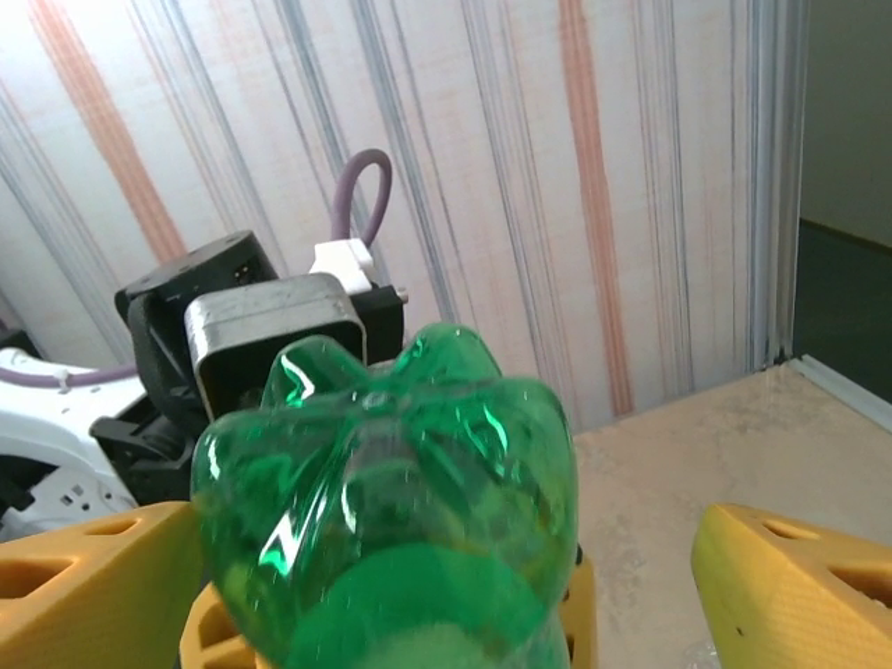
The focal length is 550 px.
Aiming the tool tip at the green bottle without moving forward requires 1 centimeter left and 1 centimeter up.
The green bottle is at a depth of 8 centimeters.
